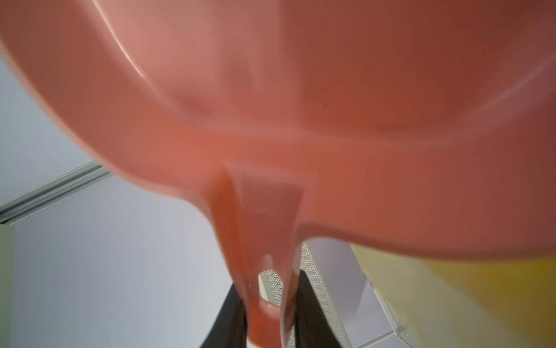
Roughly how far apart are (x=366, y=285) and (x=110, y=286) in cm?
49.9

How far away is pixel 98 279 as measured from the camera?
41.2 centimetres

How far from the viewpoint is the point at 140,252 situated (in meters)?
0.411

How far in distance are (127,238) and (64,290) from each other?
0.546 feet

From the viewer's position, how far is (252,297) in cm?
6.7

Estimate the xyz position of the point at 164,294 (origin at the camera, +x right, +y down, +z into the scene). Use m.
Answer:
(-0.210, 0.224, 0.381)

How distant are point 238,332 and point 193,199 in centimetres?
4.2

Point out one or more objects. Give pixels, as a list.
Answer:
- pink dustpan (300,105)

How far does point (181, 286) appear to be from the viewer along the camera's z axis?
37.8 centimetres

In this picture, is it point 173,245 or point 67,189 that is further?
point 67,189

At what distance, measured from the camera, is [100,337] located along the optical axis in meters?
0.382

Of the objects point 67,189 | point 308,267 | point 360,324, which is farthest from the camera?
point 67,189

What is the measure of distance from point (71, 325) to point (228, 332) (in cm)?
57.2

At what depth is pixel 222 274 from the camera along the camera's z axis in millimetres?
366

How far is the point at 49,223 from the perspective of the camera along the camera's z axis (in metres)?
0.467

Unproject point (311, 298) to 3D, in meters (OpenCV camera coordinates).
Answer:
(0.015, 0.045, 0.075)

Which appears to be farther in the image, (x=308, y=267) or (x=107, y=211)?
(x=107, y=211)

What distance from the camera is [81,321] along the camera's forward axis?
395mm
